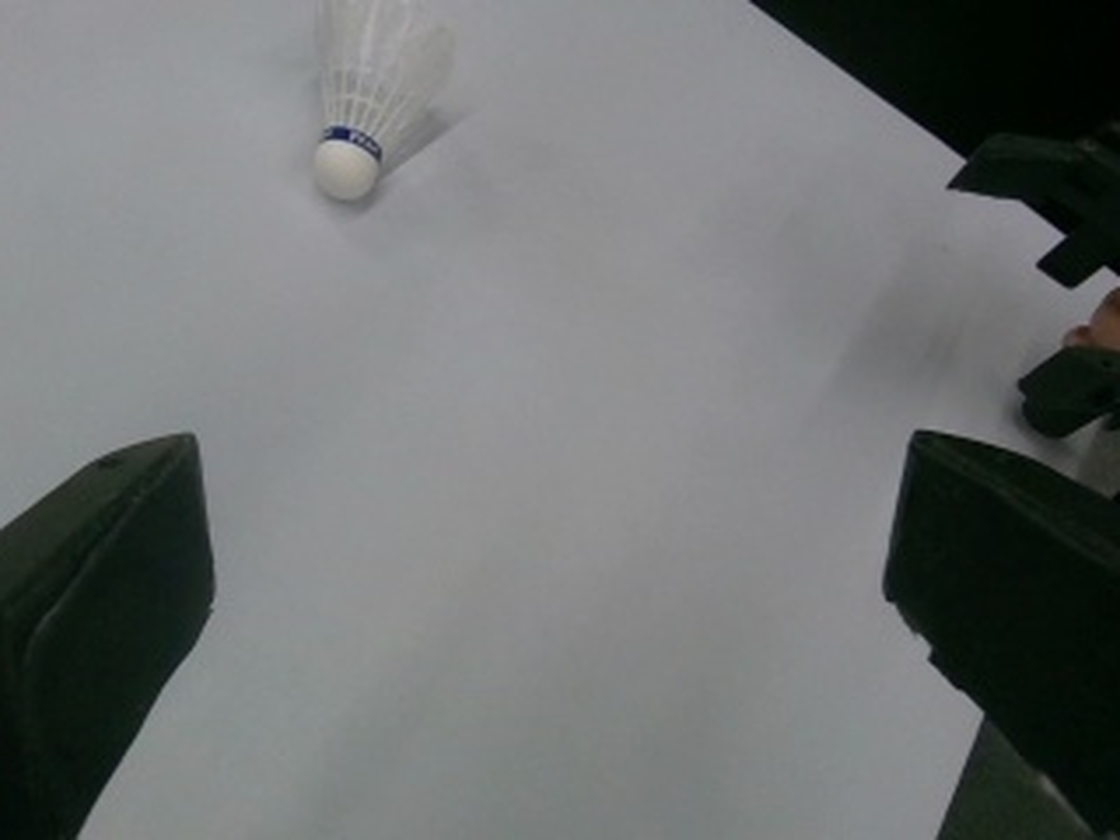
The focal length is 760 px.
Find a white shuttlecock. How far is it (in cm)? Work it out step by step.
Location: (383, 43)
Edge pixels: (324, 98), (429, 101)
Apparent size = sqrt((429 - 324)**2 + (101 - 98)**2) = 105 px
Real size ~ 4.5 cm
Depth = focal length * real size / apparent size = 760 * 4.5 / 105 = 32.6 cm
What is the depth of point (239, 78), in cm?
33.4
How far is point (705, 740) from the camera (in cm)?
25.4
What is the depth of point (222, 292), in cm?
28.4
